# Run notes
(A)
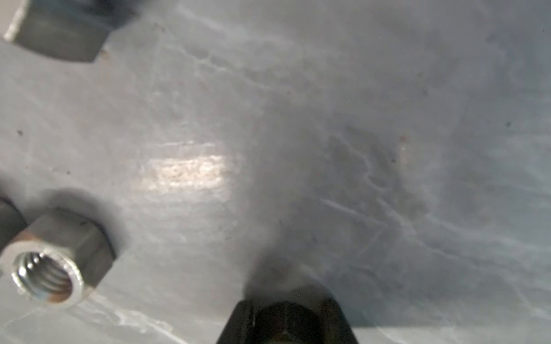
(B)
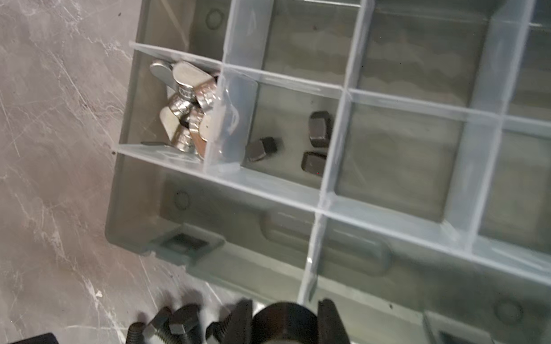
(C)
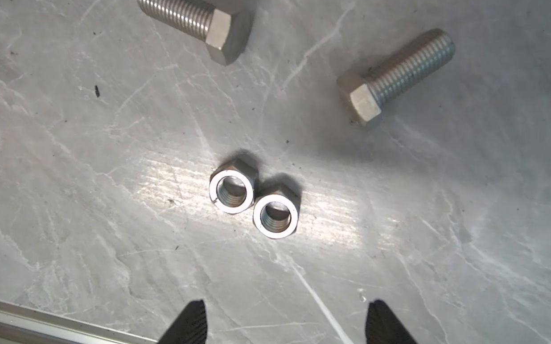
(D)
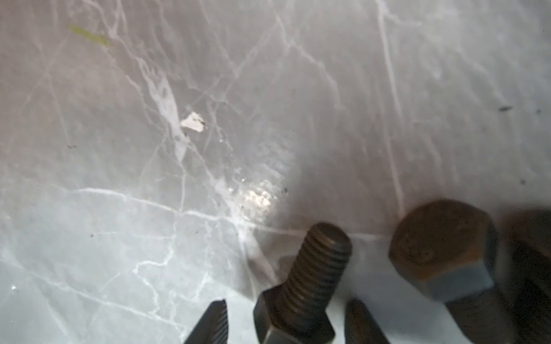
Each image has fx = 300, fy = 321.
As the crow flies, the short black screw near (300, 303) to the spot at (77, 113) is 9.5 cm.
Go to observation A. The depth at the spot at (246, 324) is 8.6 cm.
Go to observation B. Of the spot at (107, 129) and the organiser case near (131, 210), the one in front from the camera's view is the organiser case near (131, 210).
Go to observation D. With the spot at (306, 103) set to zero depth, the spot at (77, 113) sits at 2.4 cm.
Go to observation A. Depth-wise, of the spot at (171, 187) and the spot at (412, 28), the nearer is the spot at (412, 28).
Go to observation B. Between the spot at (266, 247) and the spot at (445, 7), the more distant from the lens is the spot at (266, 247).
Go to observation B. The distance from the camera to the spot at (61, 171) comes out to 30.2 cm.
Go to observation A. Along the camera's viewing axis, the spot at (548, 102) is 6.4 cm out.
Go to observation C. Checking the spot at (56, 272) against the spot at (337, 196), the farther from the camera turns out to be the spot at (56, 272).
